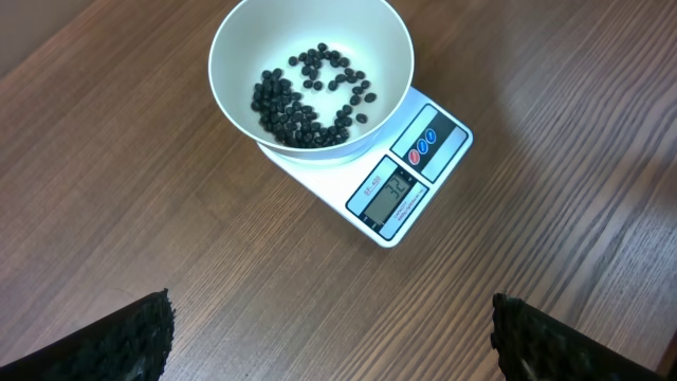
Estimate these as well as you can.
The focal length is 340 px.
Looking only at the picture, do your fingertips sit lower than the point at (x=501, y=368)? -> No.
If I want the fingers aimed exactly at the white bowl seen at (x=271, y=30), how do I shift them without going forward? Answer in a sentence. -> The end effector points straight at the white bowl after shifting 0.066 metres left and 0.067 metres up.
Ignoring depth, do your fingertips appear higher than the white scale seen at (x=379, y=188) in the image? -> No.
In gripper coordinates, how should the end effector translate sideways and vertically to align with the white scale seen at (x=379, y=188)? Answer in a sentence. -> The alignment correction needed for the white scale seen at (x=379, y=188) in the gripper's frame is 0.039 metres right and 0.073 metres down.
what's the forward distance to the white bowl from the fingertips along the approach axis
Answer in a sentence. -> The gripper's remaining advance to be level with the white bowl is 0.294 metres.
